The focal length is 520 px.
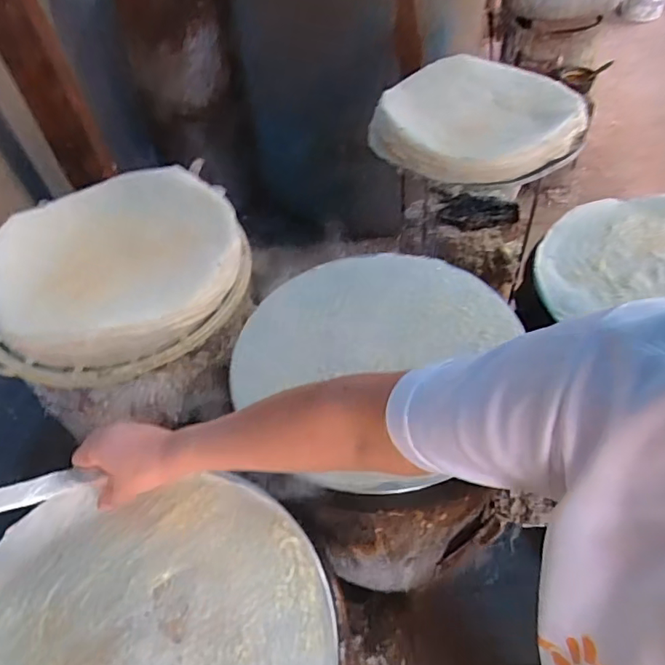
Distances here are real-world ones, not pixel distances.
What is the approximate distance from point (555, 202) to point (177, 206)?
72.19 inches

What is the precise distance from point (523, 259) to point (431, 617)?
869mm

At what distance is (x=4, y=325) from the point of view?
74.1 centimetres

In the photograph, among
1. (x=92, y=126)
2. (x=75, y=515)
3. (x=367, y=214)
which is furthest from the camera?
(x=367, y=214)

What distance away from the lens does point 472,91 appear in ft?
3.386

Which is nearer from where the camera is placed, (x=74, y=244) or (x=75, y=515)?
(x=75, y=515)

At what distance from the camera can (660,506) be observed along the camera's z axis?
232 millimetres

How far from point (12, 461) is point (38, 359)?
14.55 inches

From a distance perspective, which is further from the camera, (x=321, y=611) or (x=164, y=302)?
(x=164, y=302)

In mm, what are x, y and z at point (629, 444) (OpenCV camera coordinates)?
(132, 50, 229)

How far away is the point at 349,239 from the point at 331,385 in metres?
1.748

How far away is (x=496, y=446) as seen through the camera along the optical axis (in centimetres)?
30.0

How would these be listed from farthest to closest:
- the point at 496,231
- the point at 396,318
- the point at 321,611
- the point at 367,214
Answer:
1. the point at 367,214
2. the point at 496,231
3. the point at 396,318
4. the point at 321,611

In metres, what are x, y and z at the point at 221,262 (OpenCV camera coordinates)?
(-0.164, -0.104, 0.773)

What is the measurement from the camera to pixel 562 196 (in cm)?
220.3

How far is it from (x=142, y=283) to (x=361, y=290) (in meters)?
0.317

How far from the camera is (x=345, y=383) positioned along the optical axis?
0.416 meters

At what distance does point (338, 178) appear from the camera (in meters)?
1.979

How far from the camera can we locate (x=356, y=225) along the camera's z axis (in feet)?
6.804

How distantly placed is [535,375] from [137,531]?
449mm

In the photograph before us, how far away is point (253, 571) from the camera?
0.509 metres

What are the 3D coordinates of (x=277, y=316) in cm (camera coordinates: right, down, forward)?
(-7.6, -2.3, 71.9)

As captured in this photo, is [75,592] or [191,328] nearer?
[75,592]
